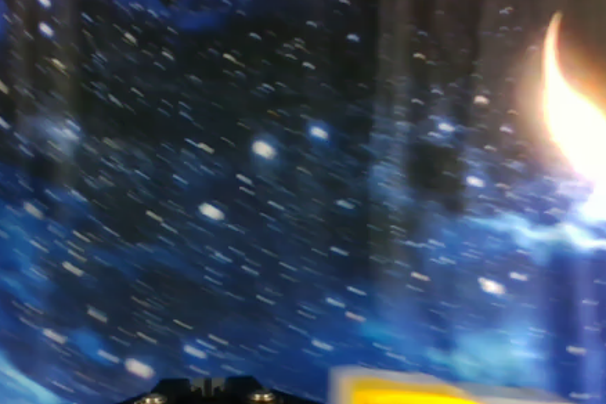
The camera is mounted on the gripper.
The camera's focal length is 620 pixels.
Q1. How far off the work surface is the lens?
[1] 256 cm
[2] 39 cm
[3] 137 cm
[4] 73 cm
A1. 2

